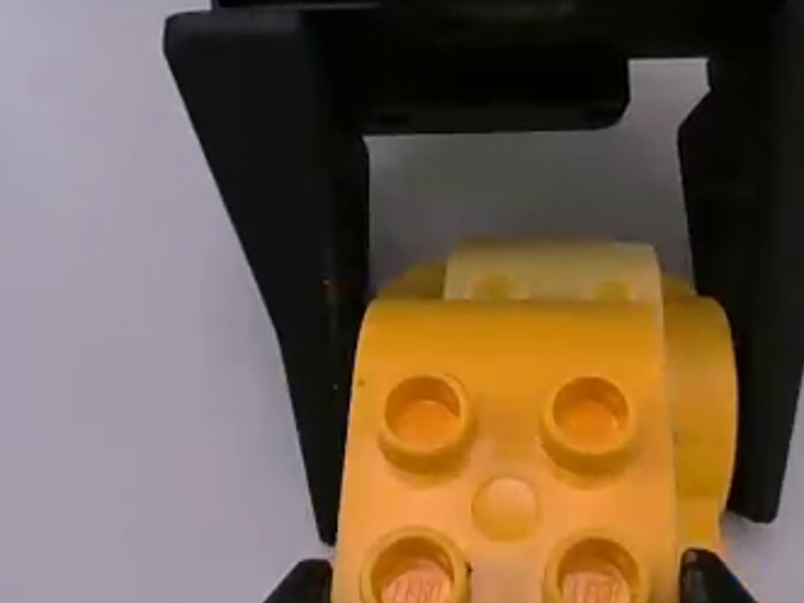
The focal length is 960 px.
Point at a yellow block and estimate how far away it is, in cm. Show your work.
Location: (545, 431)
Opposite edges: (340, 528), (679, 556)
Size in the image = √((679 − 340)² + (556 − 528)²) = 340 px
Actual size ≈ 3.2 cm
Depth = focal length × actual size / size in the image = 960 × 3.2 / 340 = 9.0 cm
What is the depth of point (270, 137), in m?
0.123
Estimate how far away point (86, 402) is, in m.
0.170
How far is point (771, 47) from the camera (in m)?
0.126
